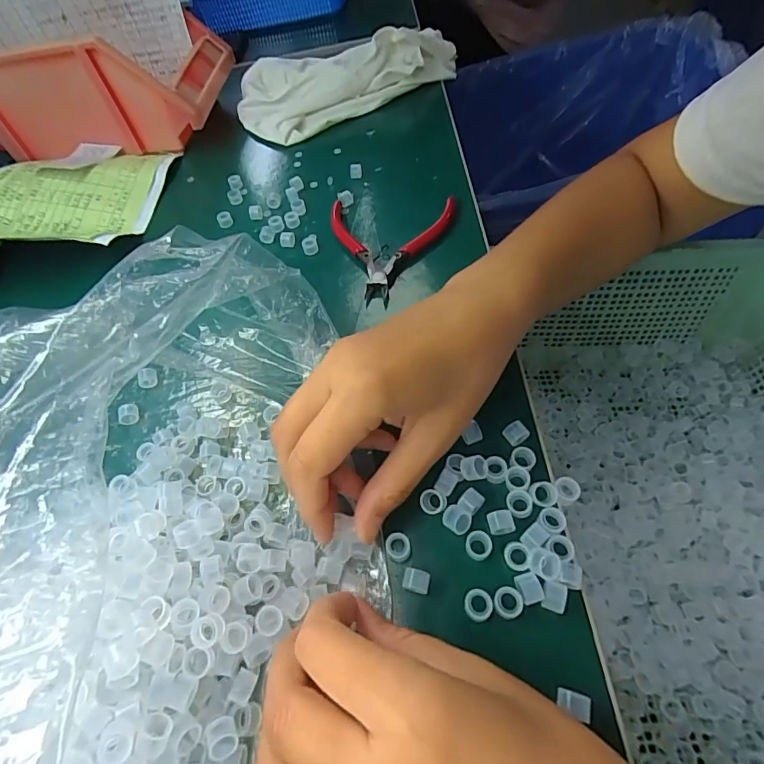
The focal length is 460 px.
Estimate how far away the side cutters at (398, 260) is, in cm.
35.1
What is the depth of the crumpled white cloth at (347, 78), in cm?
51.6
